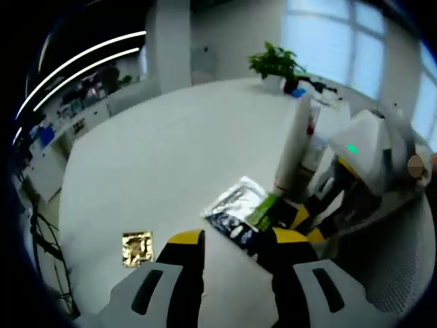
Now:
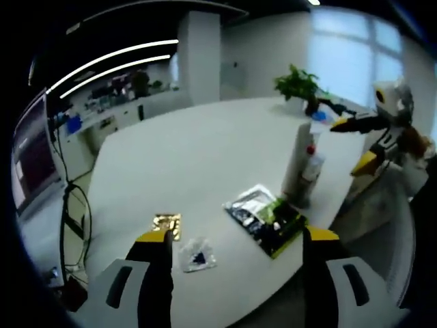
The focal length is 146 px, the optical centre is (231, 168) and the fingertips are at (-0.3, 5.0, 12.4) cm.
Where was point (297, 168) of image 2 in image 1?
[295, 156]
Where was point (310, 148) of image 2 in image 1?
[309, 128]
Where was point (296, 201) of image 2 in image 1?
[294, 196]
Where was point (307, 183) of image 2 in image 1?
[309, 173]
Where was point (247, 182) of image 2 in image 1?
[228, 177]
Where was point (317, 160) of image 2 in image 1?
[319, 143]
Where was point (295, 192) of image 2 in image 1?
[294, 186]
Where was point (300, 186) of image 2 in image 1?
[299, 177]
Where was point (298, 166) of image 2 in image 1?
[297, 153]
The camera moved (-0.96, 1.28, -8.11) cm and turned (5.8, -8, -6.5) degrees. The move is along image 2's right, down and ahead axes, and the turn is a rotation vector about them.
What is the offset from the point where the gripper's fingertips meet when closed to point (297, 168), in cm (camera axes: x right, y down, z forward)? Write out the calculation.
Match in image 1: (295, 156)
Lens distortion: small
Corrected for the turn = (295, 156) rotated by (-5.8, 8, 6.5) degrees = (321, 180)
Shift in x = 321 - 297 = 24 px
Pixels from centre = 321 - 231 = 90 px
Depth = (focal length × move right - pixels from centre × move ahead) / shift = (146 × (-0.96) - 90 × (-8.11)) / 24 = (-140.16 - (-729.9)) / 24 = 589.74 / 24 = 24.6 cm
Right of the camera ≈ 11.9 cm
Down from the camera ≈ 0.0 cm
From the fingertips = (right, down, depth) - fingertips = (11.9, 0.0, 24.6) - (-0.3, 5.0, 12.4) = (12.2, -5.0, 12.2) cm
Between the fingers? no
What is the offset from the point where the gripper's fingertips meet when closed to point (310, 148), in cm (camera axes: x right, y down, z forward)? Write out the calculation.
Match in image 1: (309, 128)
Lens distortion: large, but it has little effect on this depth
Corrected for the turn = (309, 128) rotated by (-5.8, 8, 6.5) degrees = (339, 151)
Shift in x = 339 - 310 = 29 px
Pixels from centre = 339 - 231 = 108 px
Depth = (focal length × move right - pixels from centre × move ahead) / shift = (146 × (-0.96) - 108 × (-8.11)) / 29 = (-140.16 - (-875.88)) / 29 = 735.72 / 29 = 25.4 cm
Right of the camera ≈ 15.4 cm
Down from the camera ≈ -3.9 cm
From the fingertips = (right, down, depth) - fingertips = (15.4, -3.9, 25.4) - (-0.3, 5.0, 12.4) = (15.7, -8.9, 13.0) cm
Between the fingers? no
